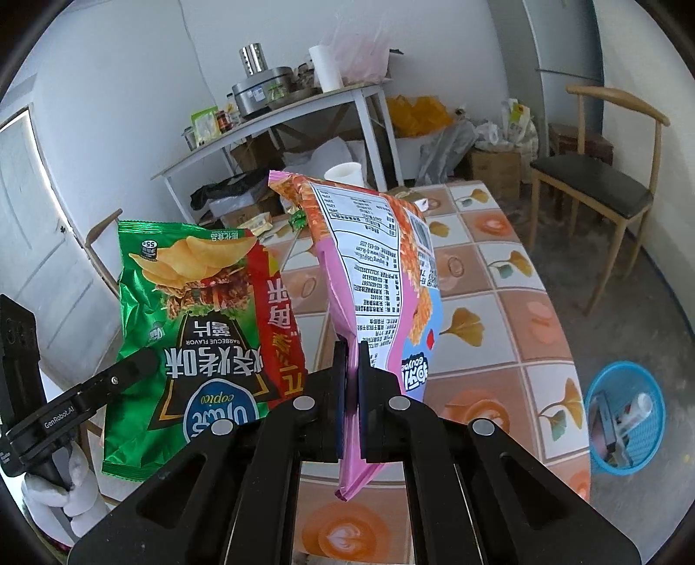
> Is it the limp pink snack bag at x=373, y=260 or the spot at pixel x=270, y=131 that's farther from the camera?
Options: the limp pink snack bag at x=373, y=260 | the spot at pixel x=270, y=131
the spot at pixel x=270, y=131
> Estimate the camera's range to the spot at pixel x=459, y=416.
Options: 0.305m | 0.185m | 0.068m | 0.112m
0.185m
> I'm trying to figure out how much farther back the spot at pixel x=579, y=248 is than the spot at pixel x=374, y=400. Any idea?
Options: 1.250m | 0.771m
0.771m
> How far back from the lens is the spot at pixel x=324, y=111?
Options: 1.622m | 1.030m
1.622m
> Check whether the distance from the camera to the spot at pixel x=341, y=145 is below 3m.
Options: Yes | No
Yes
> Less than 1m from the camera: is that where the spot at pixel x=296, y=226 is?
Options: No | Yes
Yes
